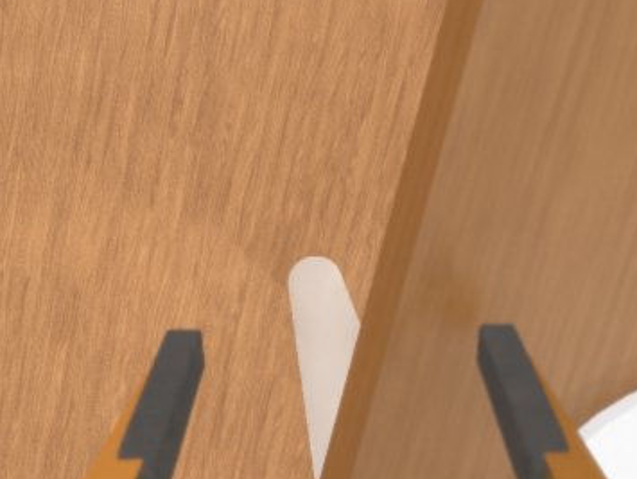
camera to point (244, 70) distance pls
Roughly is fine.
about 102 cm
Which lies at the greater depth: point (533, 187) or point (413, 60)?
point (413, 60)
how far away is point (426, 214) from the camera in this shot
Roughly is fine.
about 13 cm
Estimate the distance that separates point (533, 187) and point (426, 214). Roughly is fine.
about 2 cm
40 cm — is point (198, 239) closer than that to the camera?
no
Calculate the distance from point (413, 60) to point (198, 239). Roughly is fine.
about 45 cm
What's the z-distance of point (379, 11) from the camera? Roughly is fine.
about 101 cm
